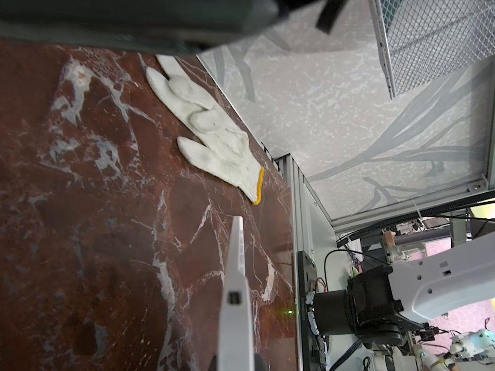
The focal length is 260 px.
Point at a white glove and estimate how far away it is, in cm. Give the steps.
Pixel: (225, 158)
Edge pixels: (146, 72), (260, 192)
Apparent span = sqrt((260 - 146)**2 + (192 - 72)**2) = 166 px
True span ~ 20.5 cm
Distance from the camera = focal length * true span / apparent span = 260 * 20.5 / 166 = 32.1 cm
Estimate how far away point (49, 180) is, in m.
0.157
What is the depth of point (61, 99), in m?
0.177
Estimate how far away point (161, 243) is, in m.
0.216
